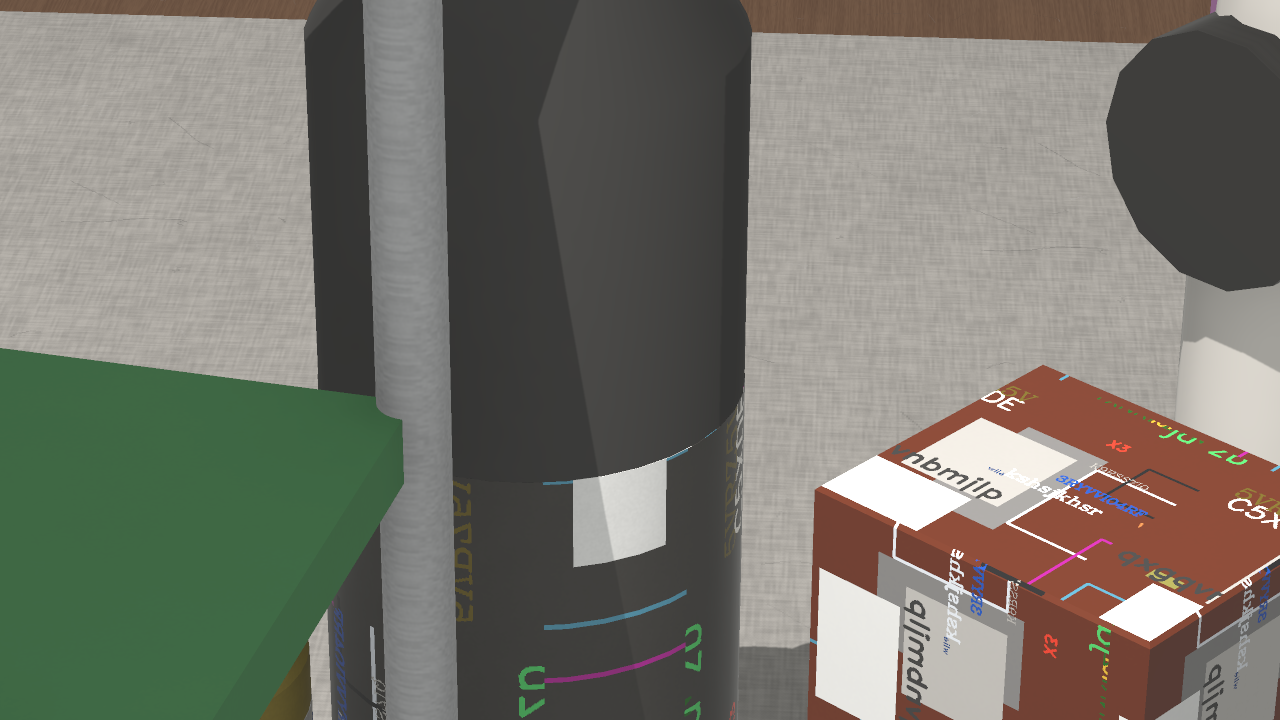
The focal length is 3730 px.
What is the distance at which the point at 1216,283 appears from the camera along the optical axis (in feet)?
2.932

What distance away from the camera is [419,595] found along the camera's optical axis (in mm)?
709

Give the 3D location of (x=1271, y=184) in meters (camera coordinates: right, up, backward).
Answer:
(0.147, 0.041, -0.871)

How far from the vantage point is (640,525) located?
0.743 m

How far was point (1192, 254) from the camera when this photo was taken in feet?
2.940

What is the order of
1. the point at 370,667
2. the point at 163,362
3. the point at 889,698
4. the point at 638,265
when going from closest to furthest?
the point at 889,698 → the point at 638,265 → the point at 370,667 → the point at 163,362

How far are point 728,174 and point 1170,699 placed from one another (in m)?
0.163

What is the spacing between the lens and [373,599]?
2.494 ft

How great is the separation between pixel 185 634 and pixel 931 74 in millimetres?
696

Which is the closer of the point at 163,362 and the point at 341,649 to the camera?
the point at 341,649

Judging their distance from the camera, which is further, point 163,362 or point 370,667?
point 163,362

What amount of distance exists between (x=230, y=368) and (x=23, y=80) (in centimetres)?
22.3

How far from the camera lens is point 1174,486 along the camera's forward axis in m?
0.645

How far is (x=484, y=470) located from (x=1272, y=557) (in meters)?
0.173

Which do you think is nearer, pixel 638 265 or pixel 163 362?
pixel 638 265

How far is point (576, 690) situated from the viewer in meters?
0.756

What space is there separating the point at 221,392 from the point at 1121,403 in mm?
167

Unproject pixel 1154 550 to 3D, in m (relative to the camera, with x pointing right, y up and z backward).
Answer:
(0.086, -0.032, -0.626)

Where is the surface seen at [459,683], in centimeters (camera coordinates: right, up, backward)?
(-3.7, -6.6, -75.6)

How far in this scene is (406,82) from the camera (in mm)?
658

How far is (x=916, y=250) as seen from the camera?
1.166m

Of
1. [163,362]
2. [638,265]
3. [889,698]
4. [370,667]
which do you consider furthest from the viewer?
[163,362]

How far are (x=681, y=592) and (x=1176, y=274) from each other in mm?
431
